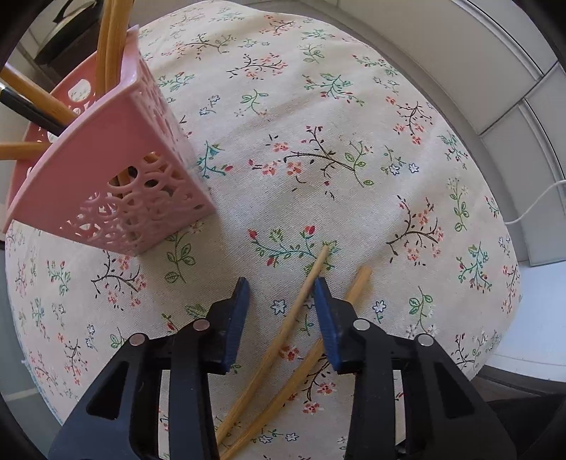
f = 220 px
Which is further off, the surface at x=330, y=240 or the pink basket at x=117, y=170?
surface at x=330, y=240
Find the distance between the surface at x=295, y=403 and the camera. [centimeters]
10.8
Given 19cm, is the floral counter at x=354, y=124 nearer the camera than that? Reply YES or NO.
YES.
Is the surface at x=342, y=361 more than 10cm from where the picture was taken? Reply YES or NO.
NO.
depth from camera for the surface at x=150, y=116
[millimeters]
49
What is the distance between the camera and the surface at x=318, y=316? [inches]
4.0
